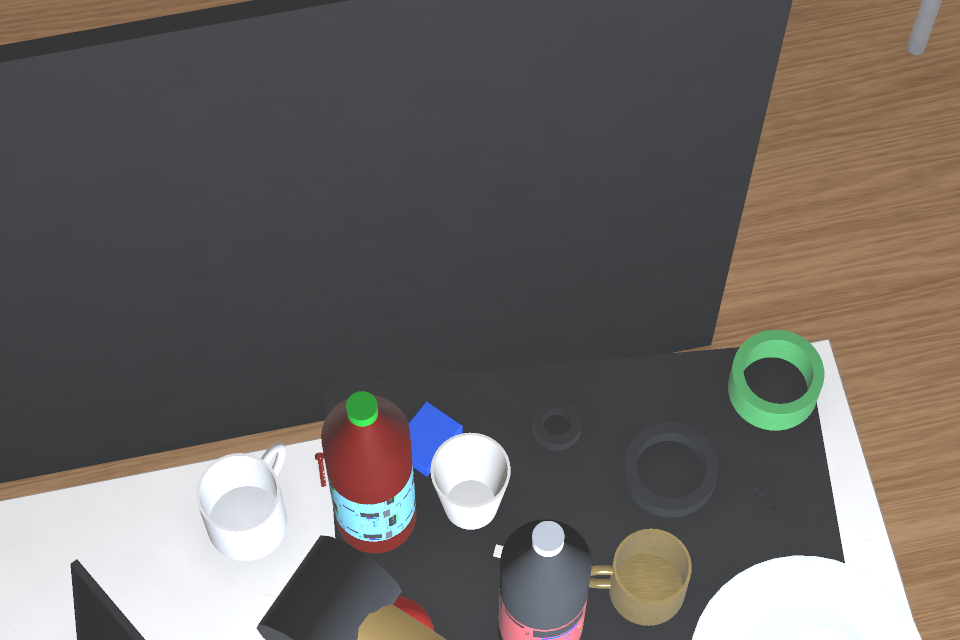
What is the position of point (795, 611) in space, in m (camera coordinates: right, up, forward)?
(0.334, -0.309, 2.333)

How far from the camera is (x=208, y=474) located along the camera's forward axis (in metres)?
2.310

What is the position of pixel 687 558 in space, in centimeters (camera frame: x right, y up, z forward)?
(21.5, -24.7, 228.0)

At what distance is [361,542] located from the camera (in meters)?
2.337

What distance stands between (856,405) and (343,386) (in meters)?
1.024

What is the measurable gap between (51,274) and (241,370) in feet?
1.392

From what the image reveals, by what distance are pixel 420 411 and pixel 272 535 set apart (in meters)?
0.216

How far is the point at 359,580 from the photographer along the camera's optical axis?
69.18 inches

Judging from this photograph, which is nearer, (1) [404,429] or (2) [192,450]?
(1) [404,429]

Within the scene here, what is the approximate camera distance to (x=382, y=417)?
212.7 cm

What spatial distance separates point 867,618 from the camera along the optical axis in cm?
232.4

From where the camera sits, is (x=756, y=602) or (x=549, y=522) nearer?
(x=549, y=522)

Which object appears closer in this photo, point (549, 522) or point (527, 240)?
point (549, 522)

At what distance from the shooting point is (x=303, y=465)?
2.406 m

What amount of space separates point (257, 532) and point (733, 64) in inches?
29.66

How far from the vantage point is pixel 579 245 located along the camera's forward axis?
9.294ft

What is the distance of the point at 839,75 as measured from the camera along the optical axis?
11.228 ft
